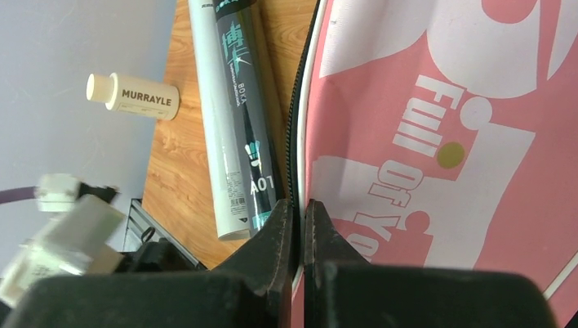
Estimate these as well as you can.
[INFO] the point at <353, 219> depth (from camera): 14.4 cm
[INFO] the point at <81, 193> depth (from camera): 19.5 cm
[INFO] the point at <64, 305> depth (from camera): 3.3 cm
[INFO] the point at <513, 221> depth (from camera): 15.2 cm
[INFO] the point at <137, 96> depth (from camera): 65.3 cm
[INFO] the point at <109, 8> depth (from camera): 73.3 cm
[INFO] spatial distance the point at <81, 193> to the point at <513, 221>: 21.9 cm
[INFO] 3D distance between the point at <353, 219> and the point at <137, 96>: 61.1 cm
